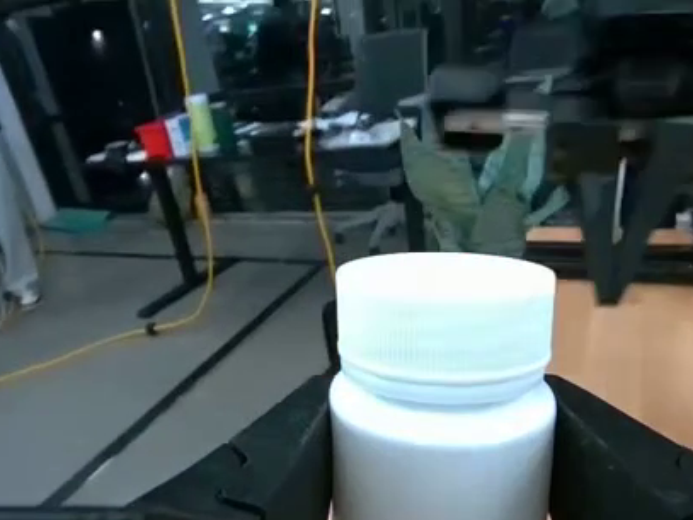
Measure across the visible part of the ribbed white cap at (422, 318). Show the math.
Actual span ≈ 3.5 cm
Opposite edges: (337, 318), (552, 318)
Apparent span = 552 - 337 = 215 px
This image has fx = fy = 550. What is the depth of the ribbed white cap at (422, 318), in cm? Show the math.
Depth = focal length × actual span / apparent span = 550 × 3.5 / 215 = 9.0 cm
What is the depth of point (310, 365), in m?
2.035
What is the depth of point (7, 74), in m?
3.641
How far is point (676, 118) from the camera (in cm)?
22.7
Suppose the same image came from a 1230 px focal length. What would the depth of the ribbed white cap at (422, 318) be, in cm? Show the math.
Depth = focal length × actual span / apparent span = 1230 × 3.5 / 215 = 20.0 cm
